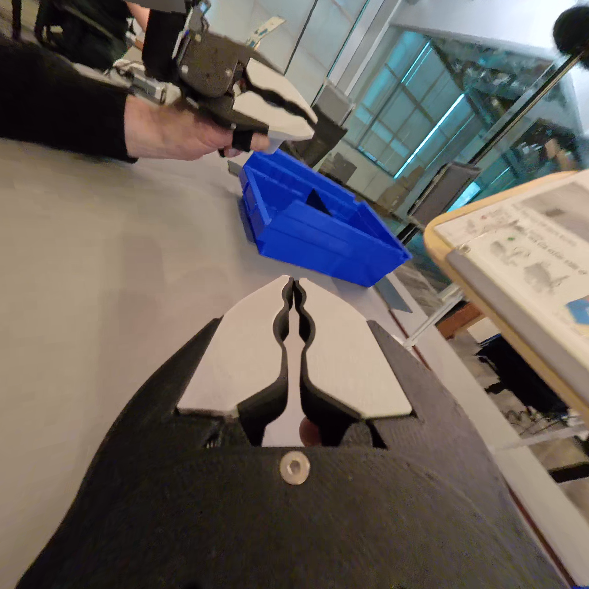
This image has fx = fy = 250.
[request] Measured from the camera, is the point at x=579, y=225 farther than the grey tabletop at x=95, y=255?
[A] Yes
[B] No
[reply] A
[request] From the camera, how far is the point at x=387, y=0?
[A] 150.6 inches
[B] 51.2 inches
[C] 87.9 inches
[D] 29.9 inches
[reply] A
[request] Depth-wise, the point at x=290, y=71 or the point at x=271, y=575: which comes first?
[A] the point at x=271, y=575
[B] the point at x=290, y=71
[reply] A
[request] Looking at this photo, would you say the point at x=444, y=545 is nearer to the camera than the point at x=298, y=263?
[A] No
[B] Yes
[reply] B
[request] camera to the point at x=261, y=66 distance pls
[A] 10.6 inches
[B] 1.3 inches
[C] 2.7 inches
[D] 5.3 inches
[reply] A
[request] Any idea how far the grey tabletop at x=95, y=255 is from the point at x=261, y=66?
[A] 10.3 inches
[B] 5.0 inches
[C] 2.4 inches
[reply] A
